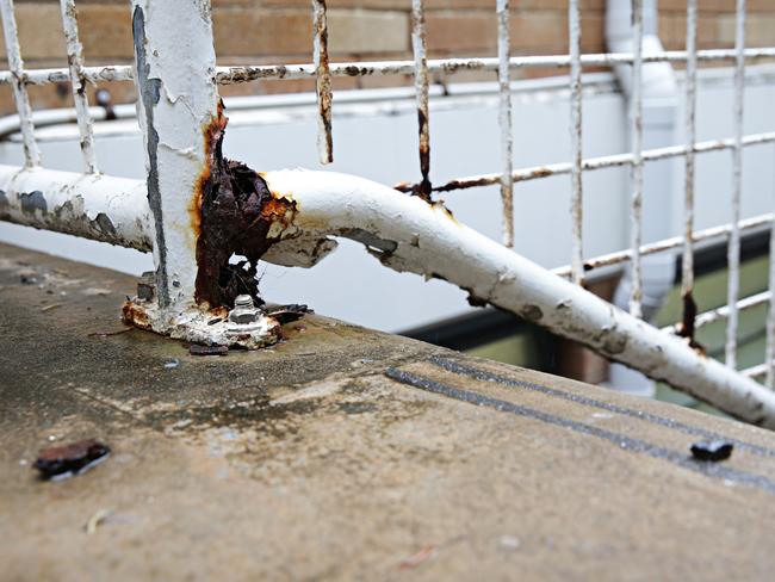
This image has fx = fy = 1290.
Query: The dark debris fragment located at column 69, row 459 — depth? Answer in cm. A rough figure will do. Just the number.
Result: 67
